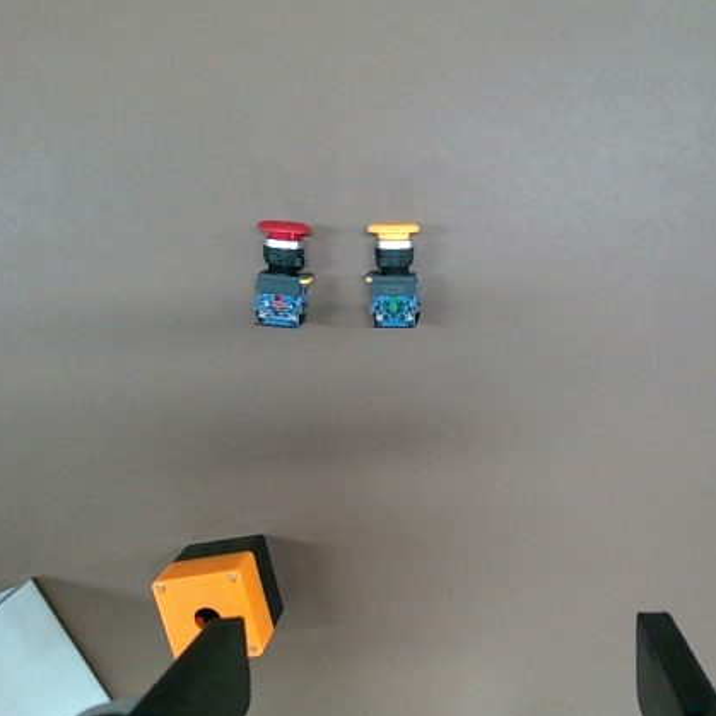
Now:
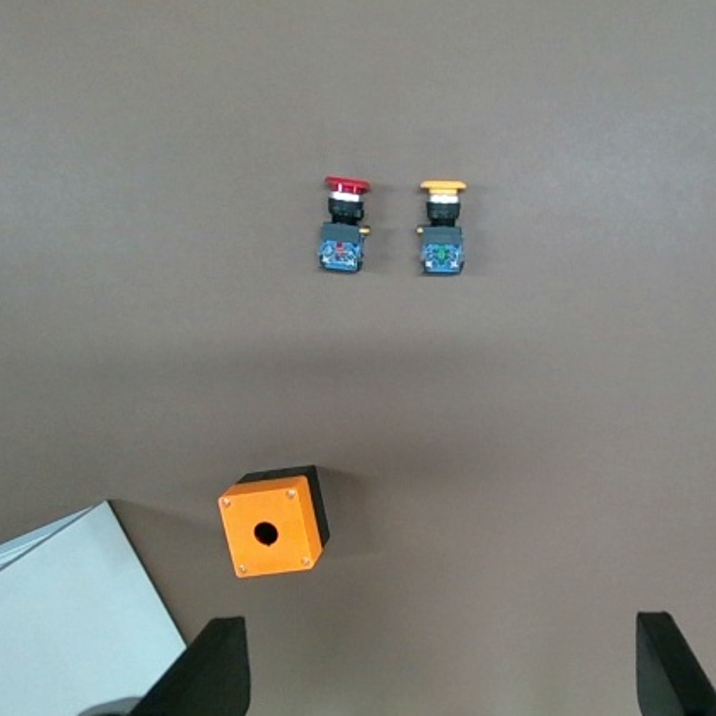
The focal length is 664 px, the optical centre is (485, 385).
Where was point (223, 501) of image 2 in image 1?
[158, 586]
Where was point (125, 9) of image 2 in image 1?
[16, 29]
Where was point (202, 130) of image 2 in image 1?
[116, 169]
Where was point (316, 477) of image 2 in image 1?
[266, 549]
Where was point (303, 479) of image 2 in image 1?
[249, 555]
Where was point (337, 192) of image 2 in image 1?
[272, 239]
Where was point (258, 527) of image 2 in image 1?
[199, 613]
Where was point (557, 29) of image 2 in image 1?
[518, 48]
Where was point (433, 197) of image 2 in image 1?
[382, 242]
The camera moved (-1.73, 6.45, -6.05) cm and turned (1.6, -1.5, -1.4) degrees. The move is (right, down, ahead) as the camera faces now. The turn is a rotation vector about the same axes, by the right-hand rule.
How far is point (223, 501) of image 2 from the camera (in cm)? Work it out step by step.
In image 1: (158, 586)
Lens distortion: small
With the camera's turn undone = (158, 586) rotated by (-1.6, 1.5, 1.4) degrees = (172, 596)
Parallax in y = 596 - 501 = 95 px
Pixels from centre = 596 - 385 = 211 px
Depth = (focal length * move down - pixels from centre * move ahead) / parallax = (664 * 6.45 - 211 * (-6.05)) / 95 = (4282.8 - (-1276.55)) / 95 = 5559.35 / 95 = 58.5 cm
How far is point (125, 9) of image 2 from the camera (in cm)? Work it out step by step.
In image 1: (16, 29)
Lens distortion: small
With the camera's turn undone = (16, 29) rotated by (-1.6, 1.5, 1.4) degrees = (56, 48)
Parallax in x = 56 - 125 = -69 px
Pixels from centre = 56 - 485 = -429 px
Depth = (focal length * move right - pixels from centre * move ahead) / parallax = (664 * (-1.73) - (-429) * (-6.05)) / (-69) = (-1148.72 - 2595.45) / (-69) = -3744.17 / (-69) = 54.3 cm
